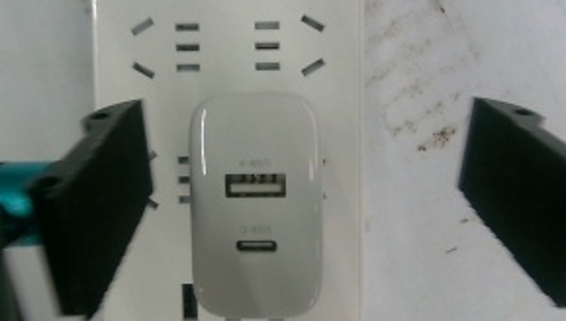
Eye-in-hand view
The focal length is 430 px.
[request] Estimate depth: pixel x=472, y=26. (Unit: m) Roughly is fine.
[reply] Around 0.16 m.
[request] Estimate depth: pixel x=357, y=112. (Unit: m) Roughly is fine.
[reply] Around 0.13 m.
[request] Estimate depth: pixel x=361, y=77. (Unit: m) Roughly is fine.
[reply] Around 0.13 m.
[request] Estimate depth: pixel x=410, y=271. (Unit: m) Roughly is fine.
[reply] Around 0.17 m.
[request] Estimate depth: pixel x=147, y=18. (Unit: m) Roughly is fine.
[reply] Around 0.13 m.
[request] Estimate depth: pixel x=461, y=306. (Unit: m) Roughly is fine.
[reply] Around 0.17 m.
